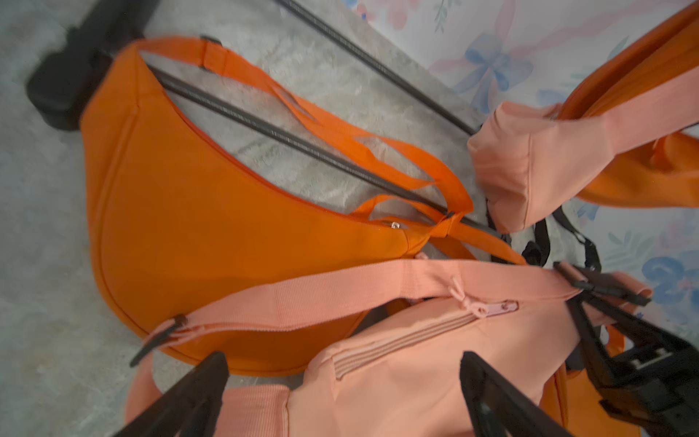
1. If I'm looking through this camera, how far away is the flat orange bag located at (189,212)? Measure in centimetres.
19.8 cm
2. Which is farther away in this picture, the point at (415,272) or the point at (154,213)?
the point at (415,272)
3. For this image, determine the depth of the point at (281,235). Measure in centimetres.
23.4 cm
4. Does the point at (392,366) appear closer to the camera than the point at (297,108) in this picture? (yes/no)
yes
